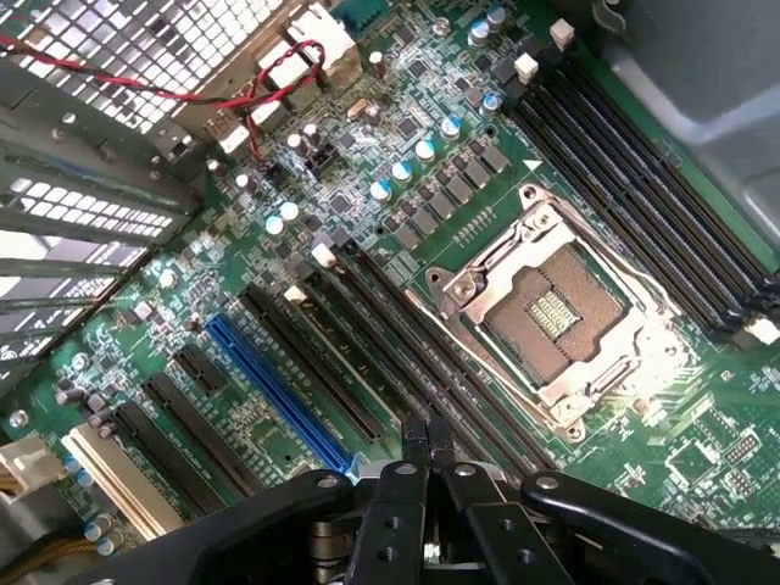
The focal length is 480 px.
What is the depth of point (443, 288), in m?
0.21
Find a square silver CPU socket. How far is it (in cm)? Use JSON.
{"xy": [562, 310], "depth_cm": 21.2}
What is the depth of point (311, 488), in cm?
10.0
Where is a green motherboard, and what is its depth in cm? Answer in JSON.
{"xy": [366, 184], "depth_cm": 21.7}
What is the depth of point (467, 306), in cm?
20.6
